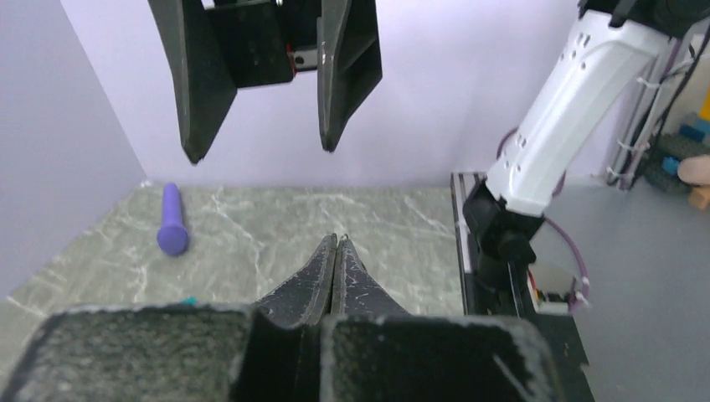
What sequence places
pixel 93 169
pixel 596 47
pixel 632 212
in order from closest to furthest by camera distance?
pixel 596 47
pixel 632 212
pixel 93 169

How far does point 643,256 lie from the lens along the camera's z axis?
1.691 ft

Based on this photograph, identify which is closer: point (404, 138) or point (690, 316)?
point (690, 316)

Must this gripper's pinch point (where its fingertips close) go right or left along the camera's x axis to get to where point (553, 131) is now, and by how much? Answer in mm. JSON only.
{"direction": "right", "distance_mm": 200}

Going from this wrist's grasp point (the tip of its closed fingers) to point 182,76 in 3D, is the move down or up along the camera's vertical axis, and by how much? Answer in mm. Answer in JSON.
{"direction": "up", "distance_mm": 78}

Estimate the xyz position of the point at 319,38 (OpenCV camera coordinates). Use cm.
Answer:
(-1.6, -7.5, 16.4)

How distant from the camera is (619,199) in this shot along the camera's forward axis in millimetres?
626

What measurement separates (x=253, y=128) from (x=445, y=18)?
16.40 inches

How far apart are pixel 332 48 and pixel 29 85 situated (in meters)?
0.70

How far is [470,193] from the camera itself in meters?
0.45

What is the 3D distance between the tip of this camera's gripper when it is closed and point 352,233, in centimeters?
47.4

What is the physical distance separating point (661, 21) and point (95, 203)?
2.951 ft

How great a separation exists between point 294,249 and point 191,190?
336mm

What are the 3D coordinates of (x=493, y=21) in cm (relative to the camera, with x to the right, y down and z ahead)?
(22.1, -28.8, 56.8)

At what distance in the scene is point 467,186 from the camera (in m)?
0.70

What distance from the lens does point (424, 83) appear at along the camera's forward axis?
25.20 inches

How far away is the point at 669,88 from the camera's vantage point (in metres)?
0.56

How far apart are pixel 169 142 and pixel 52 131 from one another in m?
0.20

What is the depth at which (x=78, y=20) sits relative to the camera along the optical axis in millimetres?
665

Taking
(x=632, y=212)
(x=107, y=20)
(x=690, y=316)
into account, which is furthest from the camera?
(x=107, y=20)

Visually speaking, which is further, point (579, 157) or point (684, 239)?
point (579, 157)

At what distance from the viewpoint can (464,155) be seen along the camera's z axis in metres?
0.71

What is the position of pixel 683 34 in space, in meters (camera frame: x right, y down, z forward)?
(0.266, -0.136, 0.290)

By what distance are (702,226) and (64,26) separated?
113.4cm

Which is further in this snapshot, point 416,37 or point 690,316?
point 416,37

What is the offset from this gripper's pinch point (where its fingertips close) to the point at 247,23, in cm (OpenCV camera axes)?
(-5.5, -12.1, 5.7)

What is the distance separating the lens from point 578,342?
1.366ft
